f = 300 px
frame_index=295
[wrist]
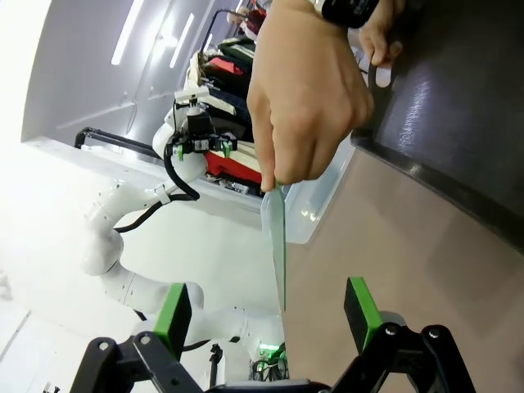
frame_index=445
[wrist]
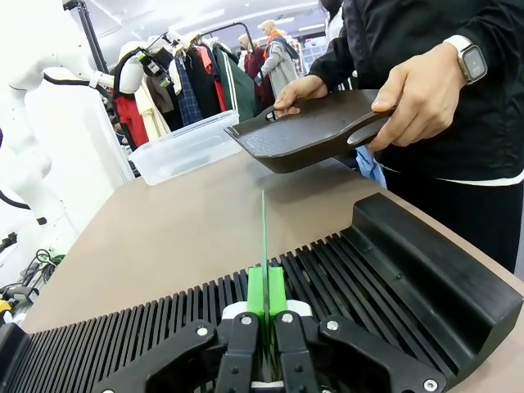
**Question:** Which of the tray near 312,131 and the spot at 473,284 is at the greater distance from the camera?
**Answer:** the tray near 312,131

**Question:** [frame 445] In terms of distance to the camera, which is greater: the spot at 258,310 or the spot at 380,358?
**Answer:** the spot at 258,310

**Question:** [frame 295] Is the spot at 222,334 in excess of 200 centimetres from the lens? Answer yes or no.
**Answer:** no

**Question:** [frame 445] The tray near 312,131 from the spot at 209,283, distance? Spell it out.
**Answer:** thirty-three centimetres

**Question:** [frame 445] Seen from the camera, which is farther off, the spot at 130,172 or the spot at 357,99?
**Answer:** the spot at 130,172

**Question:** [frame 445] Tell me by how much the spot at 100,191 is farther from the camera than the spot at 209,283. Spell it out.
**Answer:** one hundred fifty-nine centimetres

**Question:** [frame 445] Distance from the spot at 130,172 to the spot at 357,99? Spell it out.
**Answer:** two hundred twenty-three centimetres

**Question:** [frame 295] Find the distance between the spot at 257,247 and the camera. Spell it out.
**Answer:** two hundred three centimetres

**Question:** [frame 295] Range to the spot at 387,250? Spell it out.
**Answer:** forty centimetres

